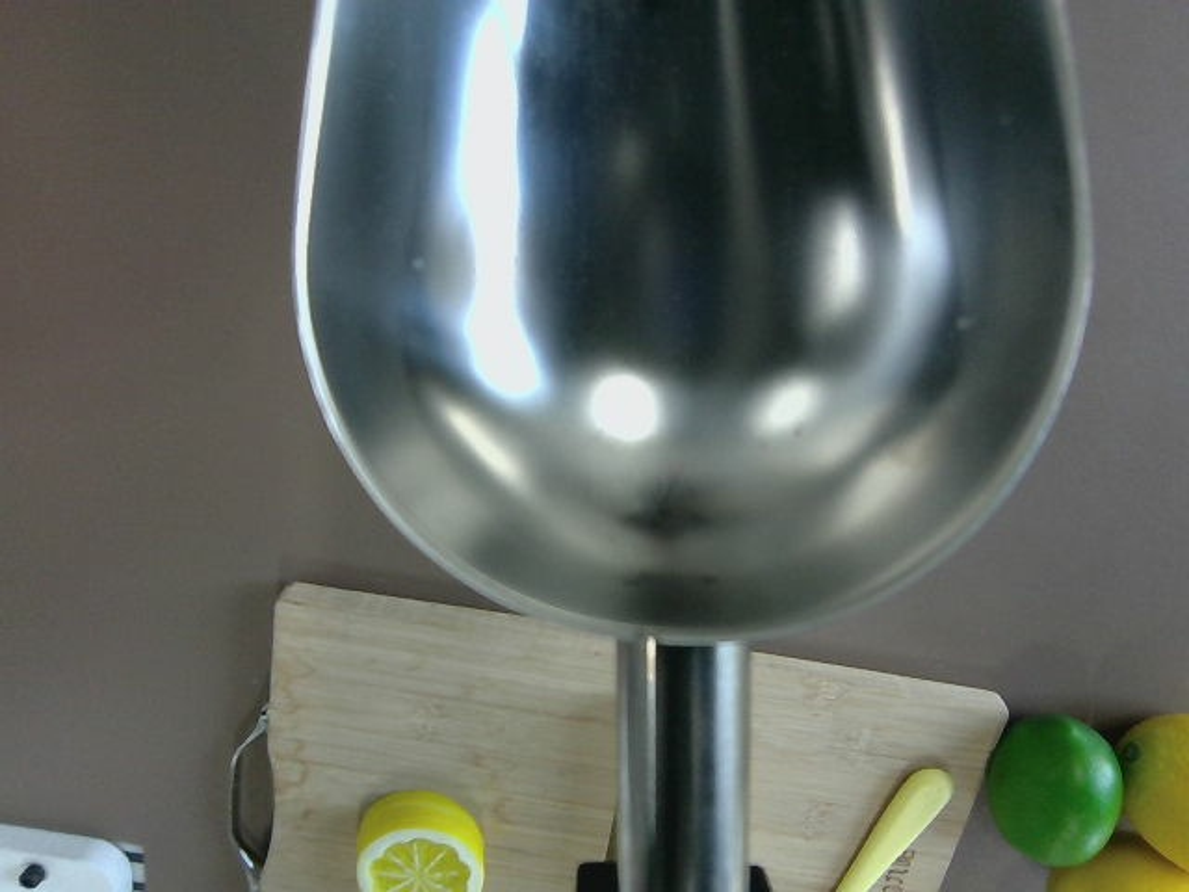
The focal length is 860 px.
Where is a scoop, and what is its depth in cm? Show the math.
Position in the image: (692, 298)
Endpoints: (340, 446), (1037, 446)
Size in pixels = 1037 - 340 = 697 px
True size ≈ 8.5 cm
Depth = focal length · true size / size in pixels = 860 · 8.5 / 697 = 10.5 cm
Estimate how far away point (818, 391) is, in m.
0.109
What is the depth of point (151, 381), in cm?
35.3
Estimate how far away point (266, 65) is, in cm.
31.2
